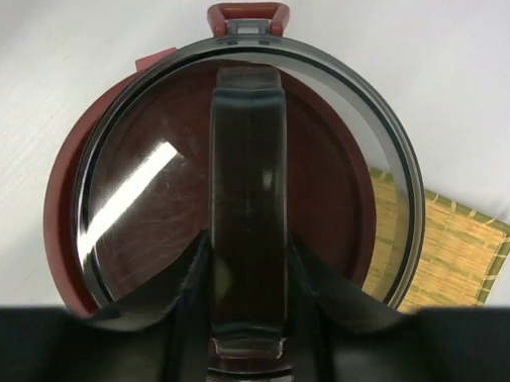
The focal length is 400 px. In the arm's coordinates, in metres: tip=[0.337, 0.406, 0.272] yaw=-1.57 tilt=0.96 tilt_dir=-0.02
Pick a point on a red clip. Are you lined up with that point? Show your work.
Red clip: pixel (246, 13)
Where the gripper would land, going straight down: (247, 238)
Offset right in the picture: about 0.000 m
Offset up in the picture: about 0.101 m
Picture right, in the arm's axes = (cos(yaw), sin(yaw)) = (cos(-1.57), sin(-1.57)) = (0.001, -1.000)
Picture up, in the arm's axes = (-sin(yaw), cos(yaw)) = (1.000, 0.001)
Move = offset right * picture right + offset up * picture up = 0.000 * (0.001, -1.000) + 0.101 * (1.000, 0.001) = (0.101, 0.000) m
New position = tip + move = (0.337, 0.406) + (0.101, 0.000) = (0.438, 0.406) m
Distance to move = sqrt(0.101^2 + 0.000^2) = 0.101 m
Lined up (within 0.02 m)? 0.101 >= 0.02, so no
